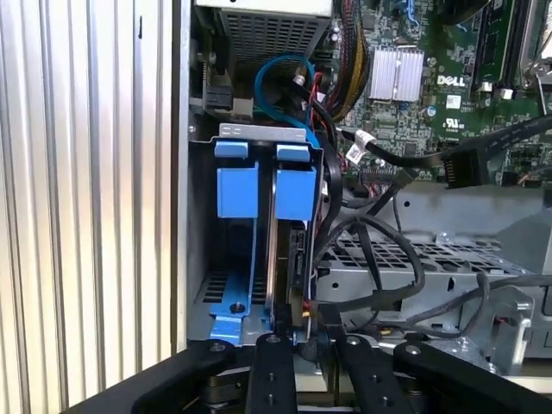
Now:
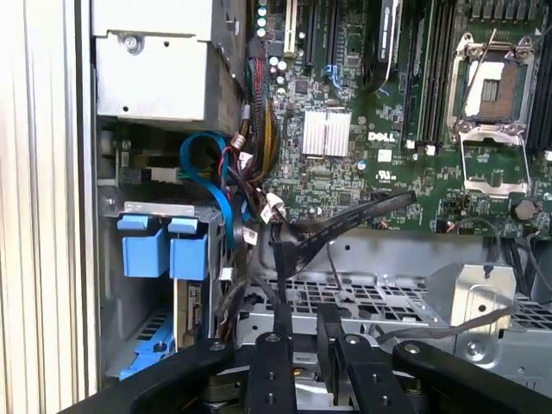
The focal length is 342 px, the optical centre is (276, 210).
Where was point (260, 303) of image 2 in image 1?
[334, 260]
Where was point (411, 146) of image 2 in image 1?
[489, 89]
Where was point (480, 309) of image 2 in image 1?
out of view
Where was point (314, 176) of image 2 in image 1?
[378, 124]
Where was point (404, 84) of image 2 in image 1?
[478, 21]
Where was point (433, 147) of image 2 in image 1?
[510, 91]
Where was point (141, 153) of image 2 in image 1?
[223, 74]
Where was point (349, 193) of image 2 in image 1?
[415, 143]
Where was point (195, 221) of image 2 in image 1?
[305, 148]
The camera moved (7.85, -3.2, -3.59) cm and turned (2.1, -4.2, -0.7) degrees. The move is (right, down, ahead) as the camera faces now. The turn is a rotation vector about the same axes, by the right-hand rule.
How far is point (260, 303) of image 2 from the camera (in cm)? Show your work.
Match in image 1: (334, 260)
Lens distortion: small
With the camera's turn undone = (334, 260) rotated by (-2.1, 4.2, 0.7) degrees = (360, 275)
Shift in x = 360 - 260 = 100 px
Pixels from centre = 360 - 276 = 84 px
Depth = (focal length × move right - pixels from centre × move ahead) / shift = (342 × 7.85 - 84 × (-3.59)) / 100 = (2684.7 - (-301.56)) / 100 = 2986.26 / 100 = 29.9 cm
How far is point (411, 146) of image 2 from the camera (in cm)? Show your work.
Match in image 1: (489, 89)
Lens distortion: small
With the camera's turn undone = (489, 89) rotated by (-2.1, 4.2, 0.7) degrees = (524, 100)
Shift in x = 524 - 411 = 113 px
Pixels from centre = 524 - 276 = 248 px
Depth = (focal length × move right - pixels from centre × move ahead) / shift = (342 × 7.85 - 248 × (-3.59)) / 113 = (2684.7 - (-890.32)) / 113 = 3575.02 / 113 = 31.6 cm
